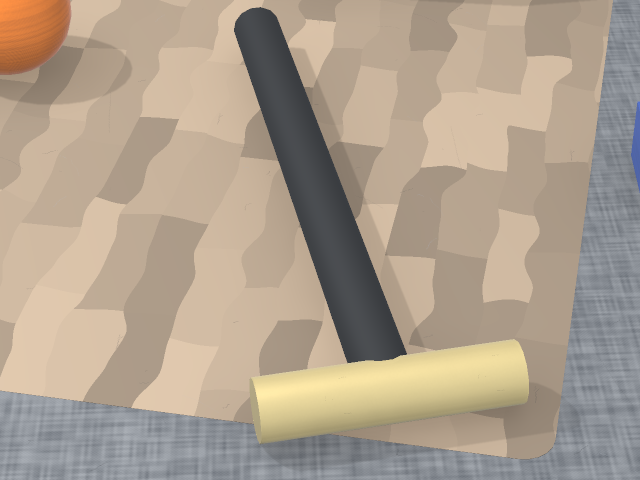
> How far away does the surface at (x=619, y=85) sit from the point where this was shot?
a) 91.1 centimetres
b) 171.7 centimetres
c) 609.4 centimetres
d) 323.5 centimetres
a) 91.1 centimetres
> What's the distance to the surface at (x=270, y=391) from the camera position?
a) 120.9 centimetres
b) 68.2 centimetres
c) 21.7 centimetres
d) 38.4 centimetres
b) 68.2 centimetres
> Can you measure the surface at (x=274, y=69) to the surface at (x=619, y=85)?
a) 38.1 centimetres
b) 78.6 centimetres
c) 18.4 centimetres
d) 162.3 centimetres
c) 18.4 centimetres
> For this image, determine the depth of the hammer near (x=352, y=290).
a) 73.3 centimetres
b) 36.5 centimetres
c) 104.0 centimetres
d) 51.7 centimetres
a) 73.3 centimetres
